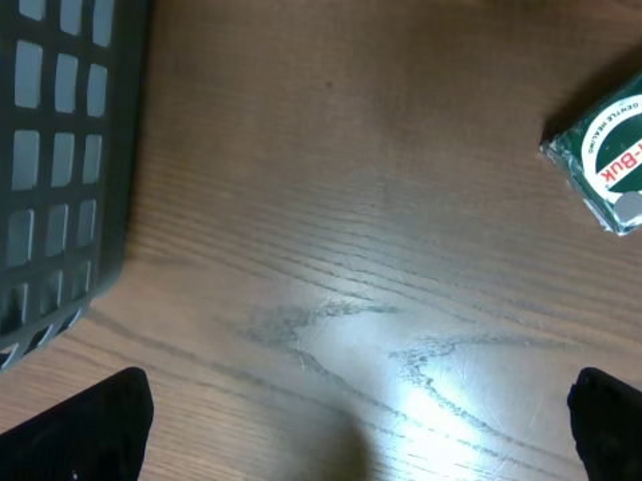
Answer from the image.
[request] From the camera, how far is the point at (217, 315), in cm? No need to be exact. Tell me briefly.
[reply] Somewhere near 30 centimeters.
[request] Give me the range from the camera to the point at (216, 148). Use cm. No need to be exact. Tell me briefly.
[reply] Roughly 28 centimeters.
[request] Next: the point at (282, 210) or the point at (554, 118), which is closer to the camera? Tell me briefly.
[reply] The point at (554, 118) sits closer.
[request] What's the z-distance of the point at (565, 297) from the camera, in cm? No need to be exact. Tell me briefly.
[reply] It's roughly 25 centimeters from the lens.
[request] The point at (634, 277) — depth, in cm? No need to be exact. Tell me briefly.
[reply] 23 centimeters, roughly.
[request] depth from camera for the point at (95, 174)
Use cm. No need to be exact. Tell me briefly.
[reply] Close to 25 centimeters.
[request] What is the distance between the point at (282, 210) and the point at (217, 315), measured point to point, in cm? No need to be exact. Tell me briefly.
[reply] Roughly 9 centimeters.
